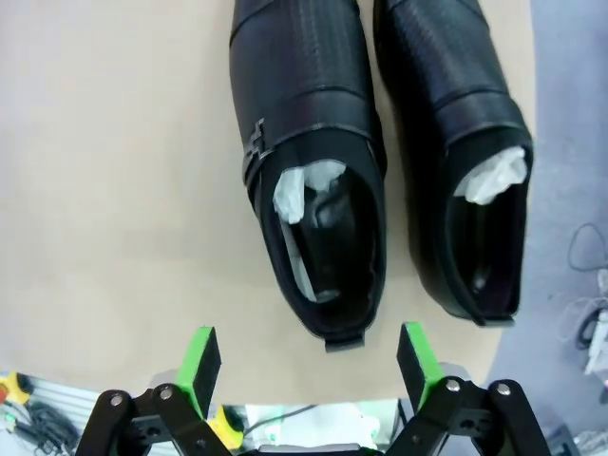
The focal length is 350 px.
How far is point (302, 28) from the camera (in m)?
0.17
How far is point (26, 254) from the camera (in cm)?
27.7
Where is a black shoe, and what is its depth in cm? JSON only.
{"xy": [300, 78], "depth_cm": 16.2}
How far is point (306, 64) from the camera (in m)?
0.16
